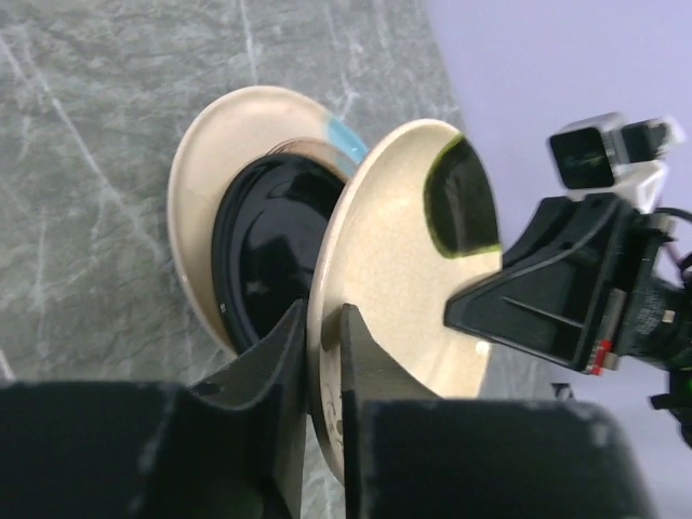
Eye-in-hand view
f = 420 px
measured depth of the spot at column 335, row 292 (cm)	14.7
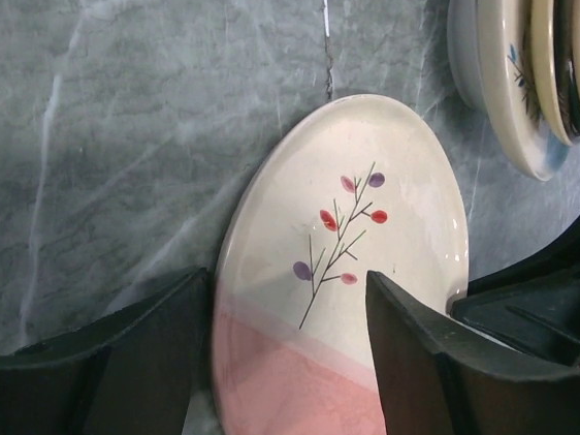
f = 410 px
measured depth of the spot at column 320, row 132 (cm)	18.3
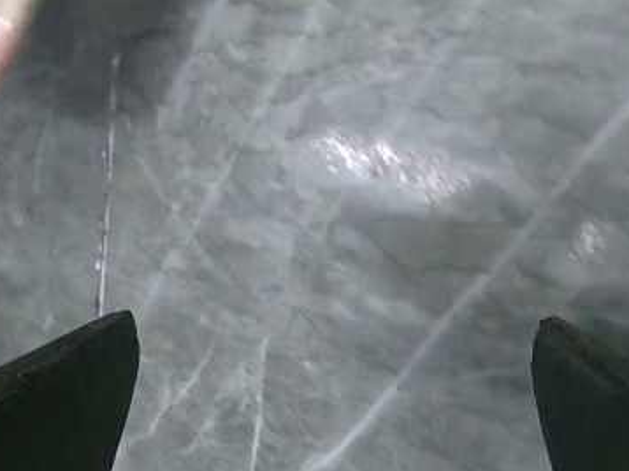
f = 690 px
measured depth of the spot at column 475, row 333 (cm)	16.5
